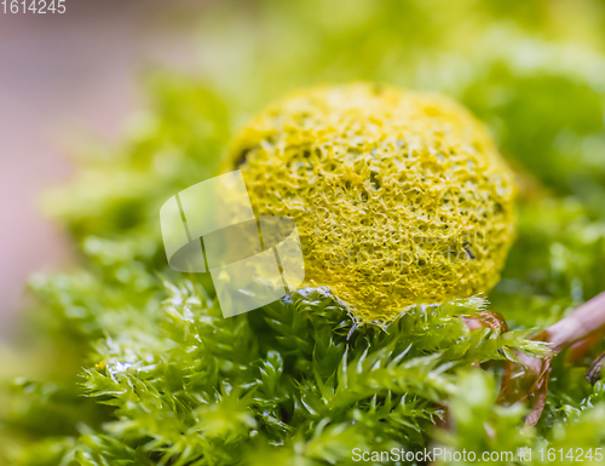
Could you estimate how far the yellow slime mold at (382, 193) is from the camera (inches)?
2.5 inches
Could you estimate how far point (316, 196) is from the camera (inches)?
2.5 inches
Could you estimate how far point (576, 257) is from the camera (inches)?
2.9 inches
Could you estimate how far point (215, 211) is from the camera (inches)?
2.7 inches
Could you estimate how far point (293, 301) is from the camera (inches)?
2.4 inches
